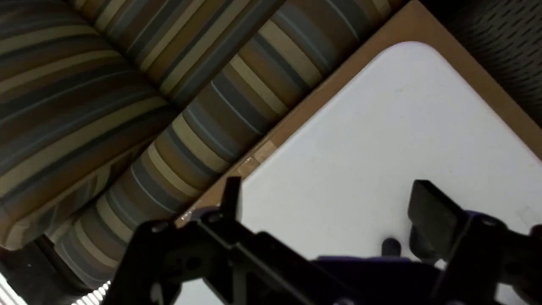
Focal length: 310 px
[request] When you look at this photo, can you tell me which of the two, the point at x=1, y=97 or the point at x=398, y=236, is positioned farther away from the camera that took it?
[reply] point at x=1, y=97
[request] Is it the case that the point at x=63, y=194 is closer to the camera than the point at x=425, y=163?
[reply] Nope.
[request] Estimate the distance from the camera to the point at x=22, y=219. Give it in cm. Digits only.
[reply] 49.8
[request] How far off is the point at x=342, y=144 from whoever took this picture? Give it in cm. Digits only.
[reply] 42.4
[request] How far away from the viewer does the point at x=284, y=30 sit? Give it in cm. Digits only.
[reply] 48.0
[request] Not the pixel distance, the real one: how far is the point at x=342, y=144 from the point at x=1, y=97? Give it in cm. Digits only.
[reply] 55.8
